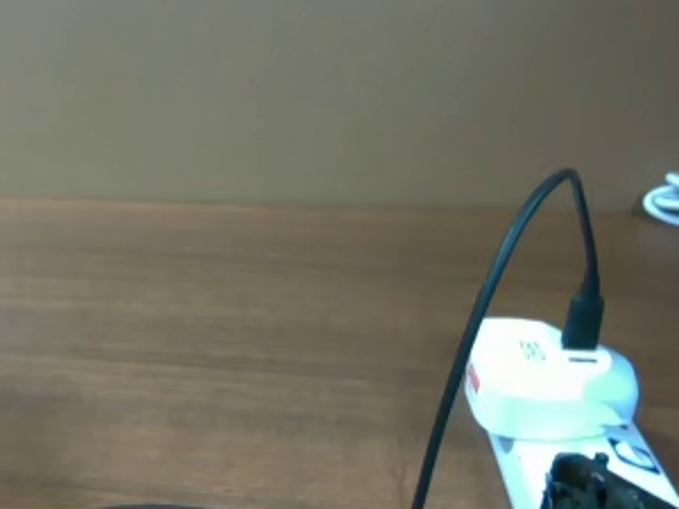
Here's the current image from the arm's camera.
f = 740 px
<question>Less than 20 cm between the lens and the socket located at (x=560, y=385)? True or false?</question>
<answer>false</answer>
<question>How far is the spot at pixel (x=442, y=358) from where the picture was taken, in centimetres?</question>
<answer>45.6 cm</answer>
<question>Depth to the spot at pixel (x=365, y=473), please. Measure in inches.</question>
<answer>14.3 in</answer>
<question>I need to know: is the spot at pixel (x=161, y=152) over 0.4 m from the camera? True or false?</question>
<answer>true</answer>
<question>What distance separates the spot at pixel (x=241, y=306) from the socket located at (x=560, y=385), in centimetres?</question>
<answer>21.1 cm</answer>
